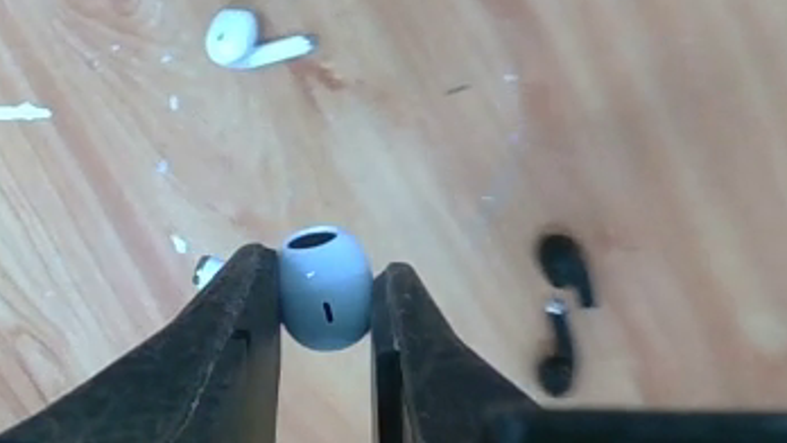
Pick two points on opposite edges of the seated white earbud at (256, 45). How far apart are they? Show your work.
Actual size ≈ 2.7 cm
Opposite edges: (210, 30), (293, 58)
Size in the image = sqrt((293 - 210)^2 + (58 - 30)^2) = 88 px
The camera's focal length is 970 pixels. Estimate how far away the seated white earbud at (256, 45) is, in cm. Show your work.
Distance from the camera = focal length * actual size / size in the image = 970 * 2.7 / 88 = 29.8 cm
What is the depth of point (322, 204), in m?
0.317
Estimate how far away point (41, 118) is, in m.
0.308
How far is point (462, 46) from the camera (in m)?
0.306
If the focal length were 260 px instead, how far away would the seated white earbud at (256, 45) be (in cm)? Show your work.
Distance from the camera = focal length * actual size / size in the image = 260 * 2.7 / 88 = 8.0 cm
